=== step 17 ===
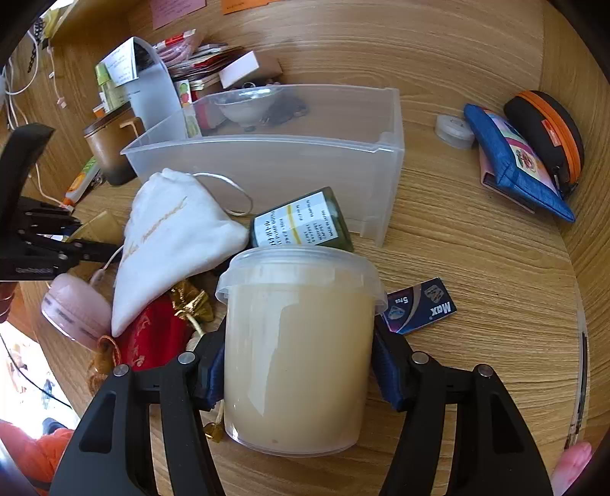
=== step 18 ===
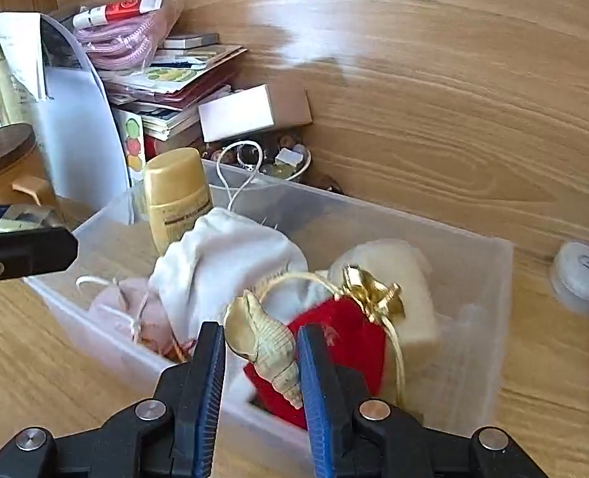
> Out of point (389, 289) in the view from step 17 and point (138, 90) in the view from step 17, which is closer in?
point (389, 289) in the view from step 17
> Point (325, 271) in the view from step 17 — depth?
Estimated at 3.1in.
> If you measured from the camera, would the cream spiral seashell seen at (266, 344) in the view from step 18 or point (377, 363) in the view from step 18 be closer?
the cream spiral seashell seen at (266, 344) in the view from step 18
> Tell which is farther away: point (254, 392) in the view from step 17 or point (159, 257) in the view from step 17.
Point (159, 257) in the view from step 17 is the farther one.
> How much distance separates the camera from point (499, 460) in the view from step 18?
2.4in from the camera.
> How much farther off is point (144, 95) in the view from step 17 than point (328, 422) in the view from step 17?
Point (144, 95) in the view from step 17 is farther by 7.9in.
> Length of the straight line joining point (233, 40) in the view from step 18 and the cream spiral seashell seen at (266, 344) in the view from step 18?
Around 12.5in, point to point.
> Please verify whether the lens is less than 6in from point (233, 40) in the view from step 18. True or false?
false
